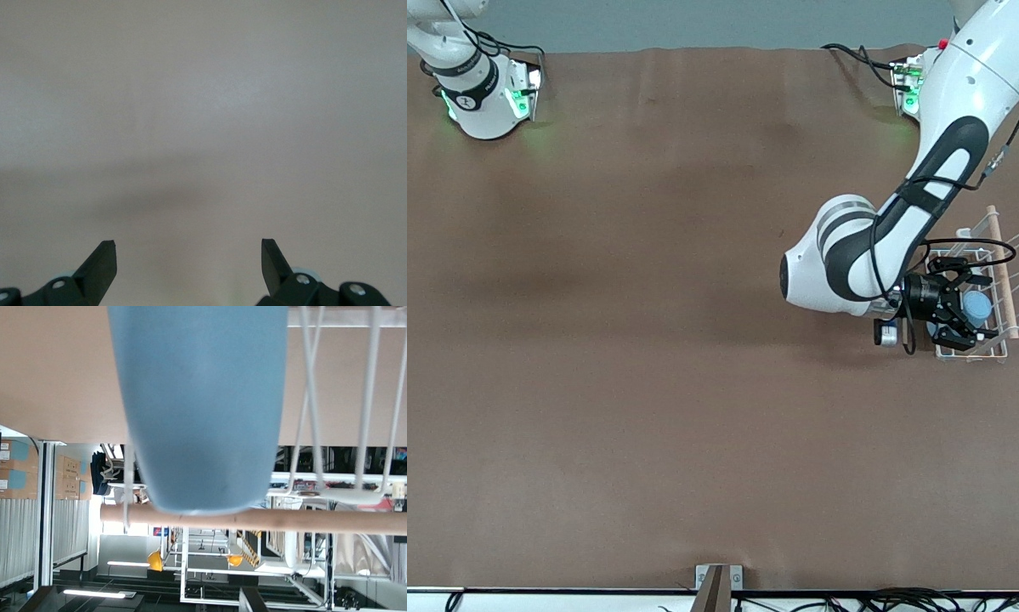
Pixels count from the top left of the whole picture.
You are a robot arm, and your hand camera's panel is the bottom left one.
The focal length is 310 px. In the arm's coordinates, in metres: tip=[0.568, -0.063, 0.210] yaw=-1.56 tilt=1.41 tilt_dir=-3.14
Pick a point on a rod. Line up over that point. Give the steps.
Rod: at (310, 519)
Spot straight below the gripper: (153, 501)
Gap right in the picture ≈ 0.091 m
Gap up in the picture ≈ -0.011 m
Picture right, in the arm's axes = (cos(yaw), sin(yaw)) = (cos(-1.56), sin(-1.56)) = (0.011, -1.000)
Picture up, in the arm's axes = (-sin(yaw), cos(yaw)) = (1.000, 0.011)
Move = gap right × picture right + gap up × picture up = 0.091 × (0.011, -1.000) + (-0.011) × (1.000, 0.011) = (-0.010, -0.091) m
Target = tip + move = (0.568, -0.063) + (-0.010, -0.091) = (0.558, -0.154) m
Distance to move = √((-0.010)² + (-0.091)²) = 0.092 m
Lined up before the move (within 0.02 m)? 0.092 ≥ 0.02, so no
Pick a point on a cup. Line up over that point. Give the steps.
Cup: at (197, 397)
Spot straight below the gripper: (153, 501)
Gap right in the picture ≈ 0.019 m
Gap up in the picture ≈ 0.039 m
Picture right, in the arm's axes = (cos(yaw), sin(yaw)) = (cos(-1.56), sin(-1.56)) = (0.011, -1.000)
Picture up, in the arm's axes = (-sin(yaw), cos(yaw)) = (1.000, 0.011)
Move = gap right × picture right + gap up × picture up = 0.019 × (0.011, -1.000) + 0.039 × (1.000, 0.011) = (0.039, -0.019) m
Target = tip + move = (0.568, -0.063) + (0.039, -0.019) = (0.607, -0.082) m
Distance to move = √(0.039² + (-0.019)²) = 0.043 m
Lined up before the move (within 0.02 m)? 0.043 ≥ 0.02, so no
